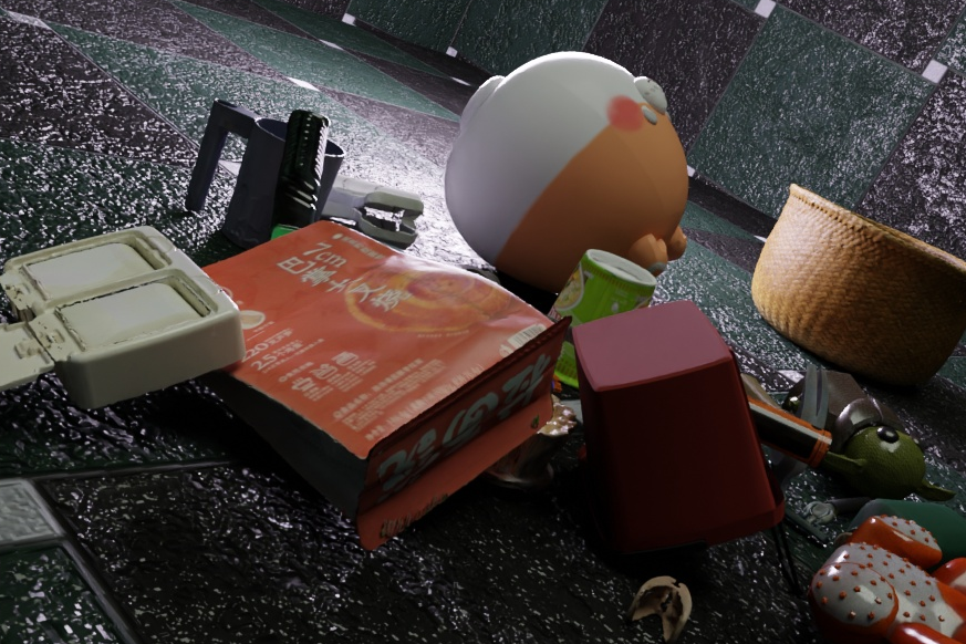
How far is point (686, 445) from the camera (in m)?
0.610
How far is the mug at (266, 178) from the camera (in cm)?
89.9
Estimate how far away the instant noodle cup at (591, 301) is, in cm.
91.5
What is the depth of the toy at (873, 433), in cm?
95.5
